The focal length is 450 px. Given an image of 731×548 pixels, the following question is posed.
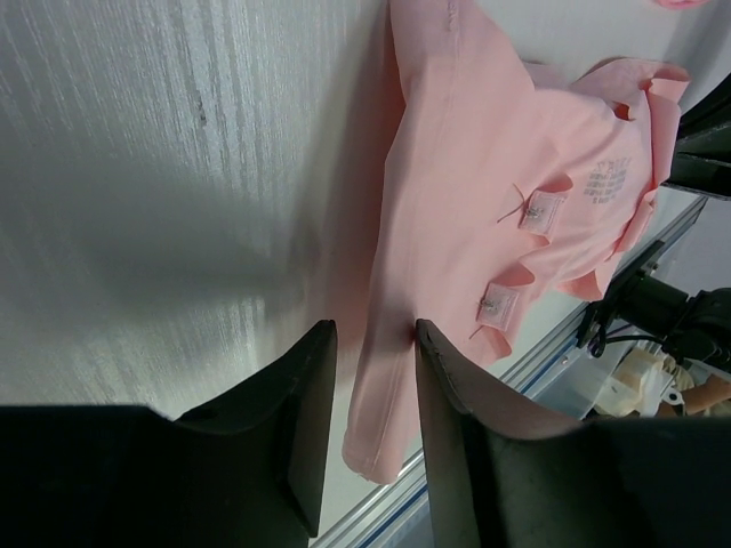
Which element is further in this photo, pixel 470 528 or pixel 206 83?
pixel 206 83

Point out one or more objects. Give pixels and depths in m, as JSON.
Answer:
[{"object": "bra", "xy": [457, 171], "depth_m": 0.143}]

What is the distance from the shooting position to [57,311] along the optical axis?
9.8cm

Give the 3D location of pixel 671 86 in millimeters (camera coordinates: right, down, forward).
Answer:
(171, -108, 252)

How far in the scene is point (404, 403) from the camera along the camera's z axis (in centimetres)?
16.4

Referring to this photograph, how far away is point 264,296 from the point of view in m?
0.141

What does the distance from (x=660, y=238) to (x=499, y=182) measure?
22.24 inches

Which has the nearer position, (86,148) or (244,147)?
(86,148)

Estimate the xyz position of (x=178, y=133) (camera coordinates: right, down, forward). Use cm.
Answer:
(-4.2, -3.1, 9.8)

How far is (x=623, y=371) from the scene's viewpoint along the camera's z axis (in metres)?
0.977

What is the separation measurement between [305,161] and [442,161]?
0.041m

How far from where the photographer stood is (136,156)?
9.4 centimetres

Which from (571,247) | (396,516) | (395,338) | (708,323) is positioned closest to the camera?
(395,338)

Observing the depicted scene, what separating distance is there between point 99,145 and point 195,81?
2.4cm

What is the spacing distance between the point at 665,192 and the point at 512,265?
1.259ft

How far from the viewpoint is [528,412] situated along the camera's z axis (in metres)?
0.073

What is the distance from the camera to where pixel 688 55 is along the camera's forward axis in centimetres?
30.4

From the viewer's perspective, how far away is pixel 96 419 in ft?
0.113
